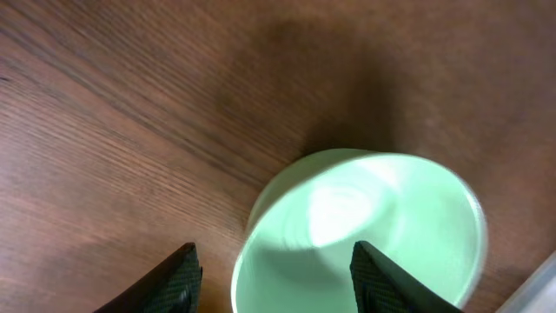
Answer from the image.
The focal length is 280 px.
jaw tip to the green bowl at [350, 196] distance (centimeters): 8
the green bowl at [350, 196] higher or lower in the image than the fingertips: higher
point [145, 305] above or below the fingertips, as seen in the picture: below
